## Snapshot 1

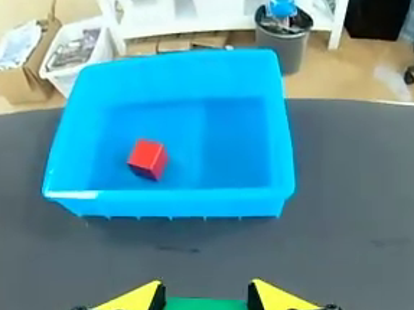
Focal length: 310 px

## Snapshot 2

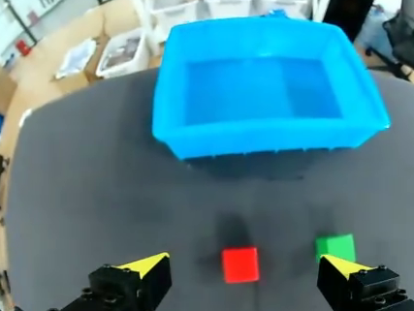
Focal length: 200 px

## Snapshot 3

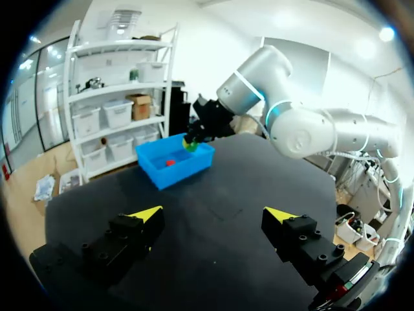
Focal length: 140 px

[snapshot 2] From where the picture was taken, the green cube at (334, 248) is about 148mm away.
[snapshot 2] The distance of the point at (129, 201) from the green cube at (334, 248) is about 224mm.
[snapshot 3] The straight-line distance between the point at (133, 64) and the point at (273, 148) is 1839mm.
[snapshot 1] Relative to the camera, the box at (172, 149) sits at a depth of 338mm.
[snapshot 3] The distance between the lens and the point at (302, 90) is 2306mm.
